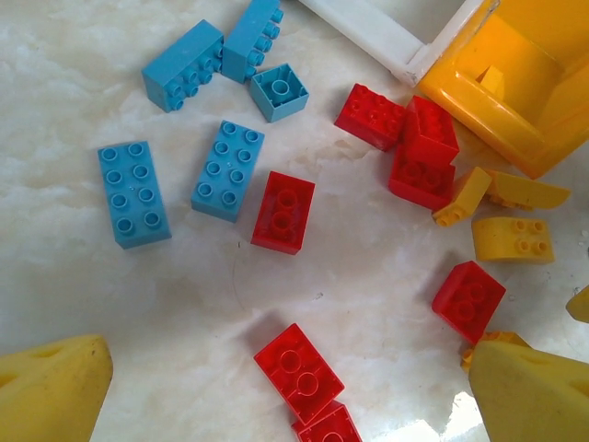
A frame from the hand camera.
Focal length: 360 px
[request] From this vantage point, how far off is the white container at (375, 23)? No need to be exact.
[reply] Estimated at 11 in.
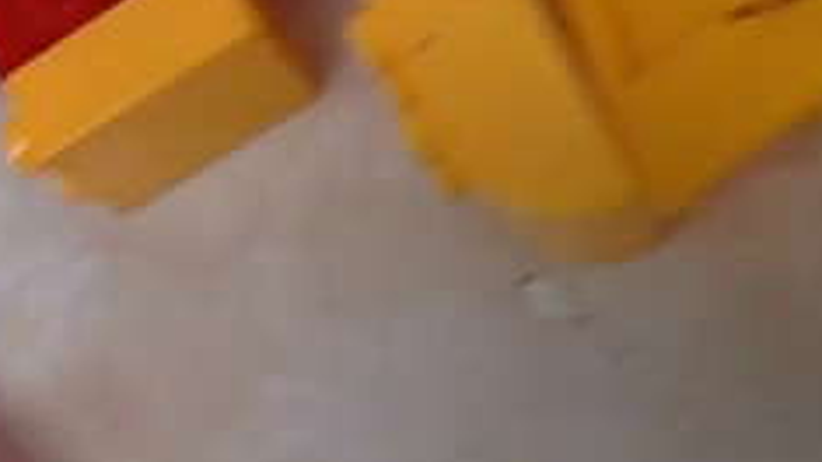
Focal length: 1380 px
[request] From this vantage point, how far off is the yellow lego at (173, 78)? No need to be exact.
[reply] Estimated at 8 in.
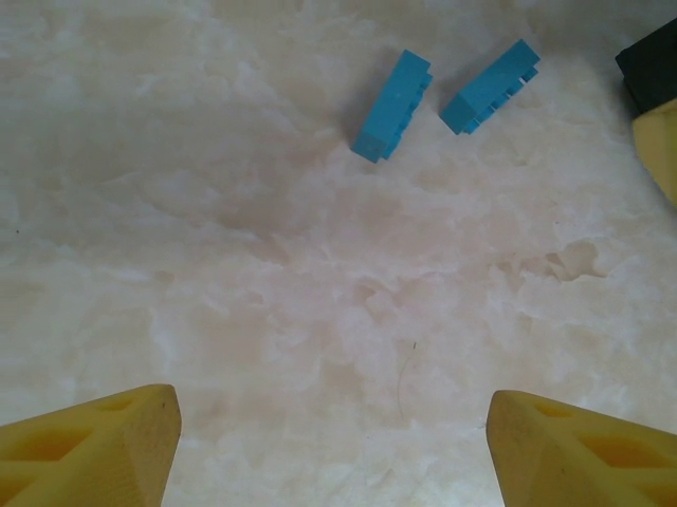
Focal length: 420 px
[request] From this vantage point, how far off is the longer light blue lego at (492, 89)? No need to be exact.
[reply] Estimated at 10 in.
